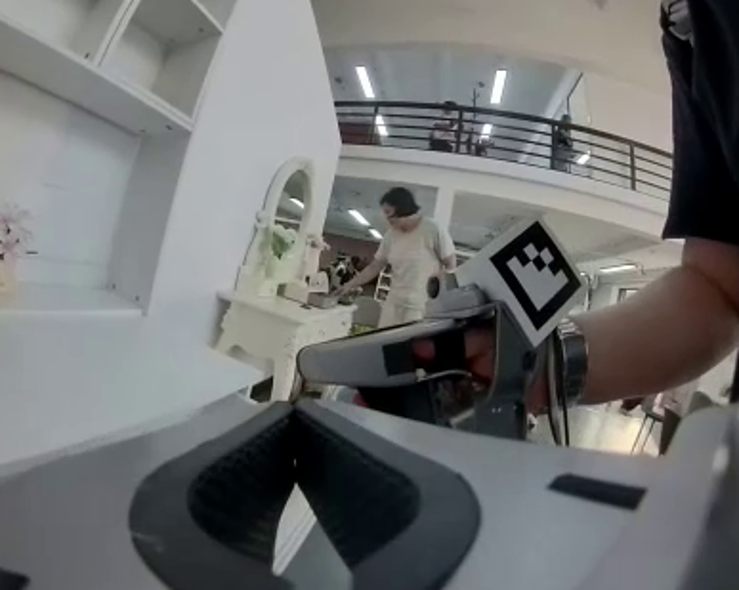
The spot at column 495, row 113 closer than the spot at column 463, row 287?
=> nope
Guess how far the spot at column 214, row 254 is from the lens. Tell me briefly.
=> Looks like 1.124 meters.
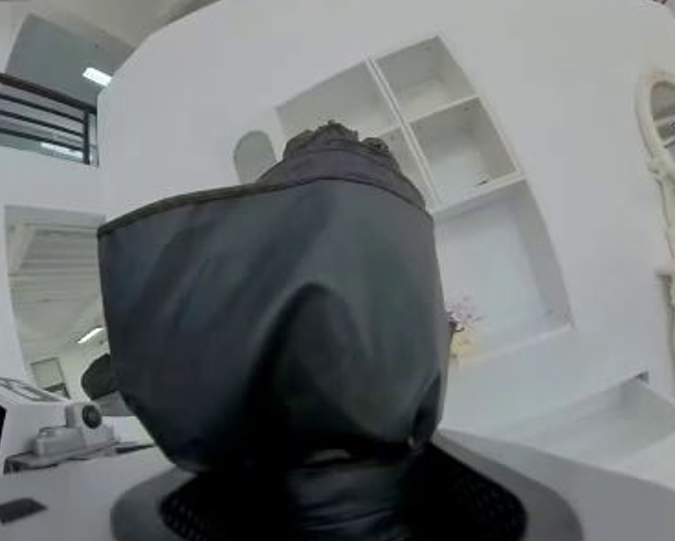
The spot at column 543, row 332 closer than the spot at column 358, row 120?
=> yep
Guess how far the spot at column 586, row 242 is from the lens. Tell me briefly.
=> Looks like 0.882 meters.
